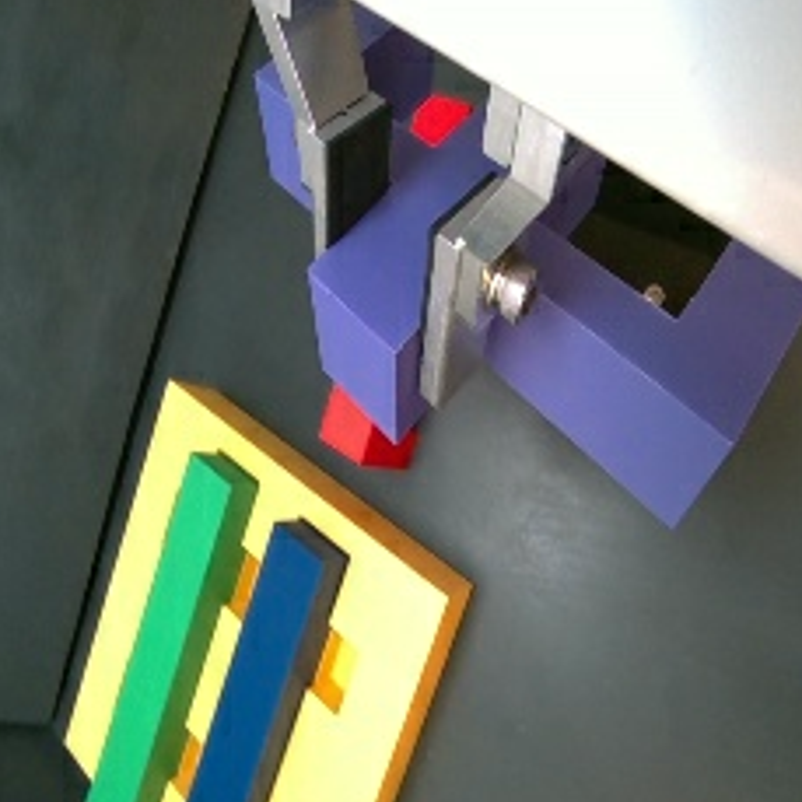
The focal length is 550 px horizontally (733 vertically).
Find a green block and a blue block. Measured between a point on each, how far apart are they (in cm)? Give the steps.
Green block: pixel (201, 558), depth ≈ 33.6 cm
Blue block: pixel (285, 632), depth ≈ 30.6 cm
Offset across the image ≈ 6.1 cm
Depth offset = 33.6 - 30.6 = 3.0 cm
Total distance = sqrt(offset across the image^2 + depth offset^2) = sqrt(6.1^2 + 3.0^2) = 6.8 cm
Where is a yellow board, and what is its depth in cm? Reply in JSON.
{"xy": [397, 611], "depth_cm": 30.6}
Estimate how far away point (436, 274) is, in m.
0.123
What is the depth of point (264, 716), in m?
0.309
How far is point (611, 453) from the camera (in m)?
0.142
